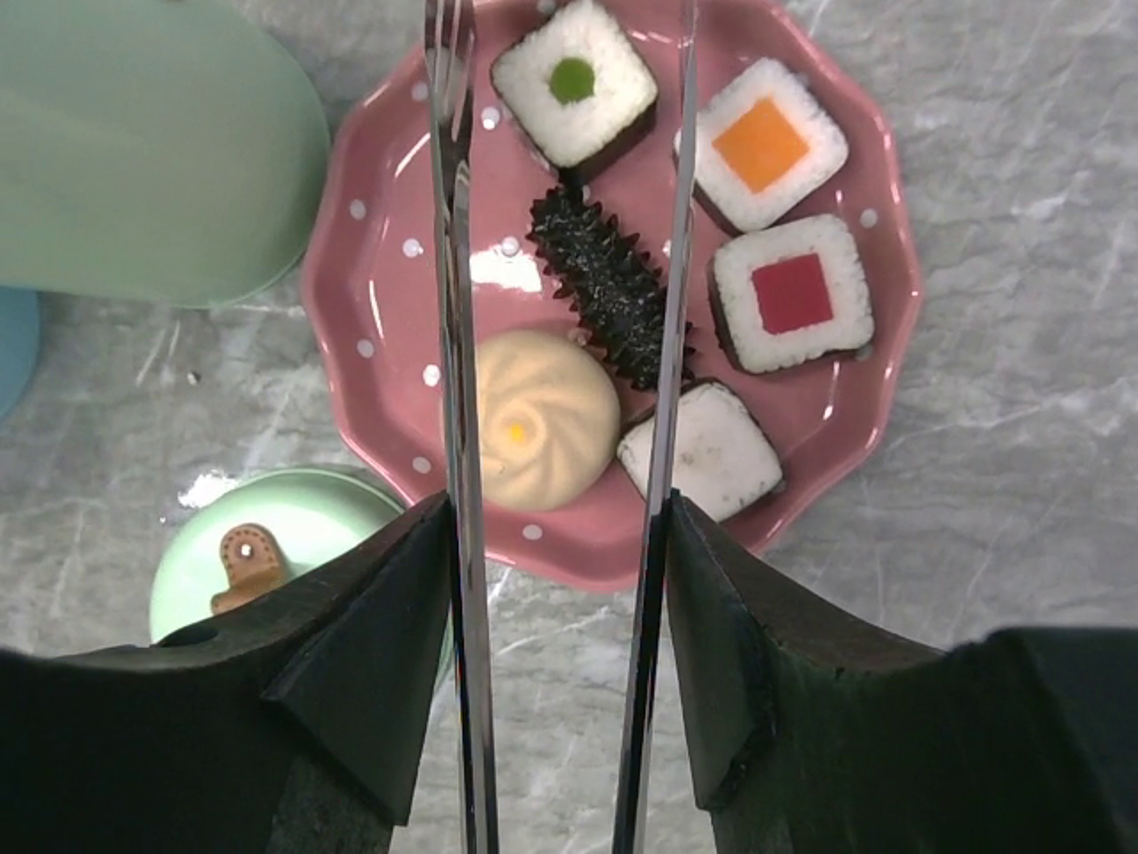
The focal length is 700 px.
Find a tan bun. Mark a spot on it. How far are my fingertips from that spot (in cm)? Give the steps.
Where the fingertips would meet: pixel (557, 509), depth ≈ 14.9 cm
Tan bun: pixel (543, 420), depth ≈ 20.8 cm
Forward = object depth − fingertip depth = 20.8 − 14.9 = 5.9 cm
Right of the fingertips ≈ -0.6 cm
Down from the fingertips ≈ -1.9 cm
Distance = √(forward² + right² + down²) = √(5.9² + (-0.6)² + (-1.9)²) = 6.2 cm
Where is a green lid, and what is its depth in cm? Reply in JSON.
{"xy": [267, 543], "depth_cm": 23.8}
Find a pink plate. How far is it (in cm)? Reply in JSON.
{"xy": [383, 267], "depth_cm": 24.2}
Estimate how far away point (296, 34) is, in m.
0.247
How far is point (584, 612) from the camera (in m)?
0.257
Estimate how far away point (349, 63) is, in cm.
24.6
